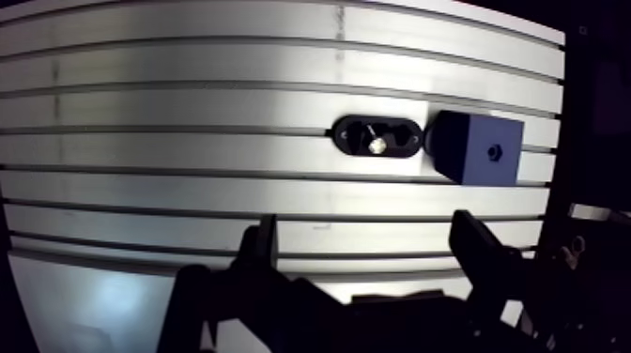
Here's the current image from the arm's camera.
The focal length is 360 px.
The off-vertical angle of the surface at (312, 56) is 90°.
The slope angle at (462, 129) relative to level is 85°.
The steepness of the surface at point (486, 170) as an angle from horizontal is 0°.
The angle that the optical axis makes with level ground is 75°.
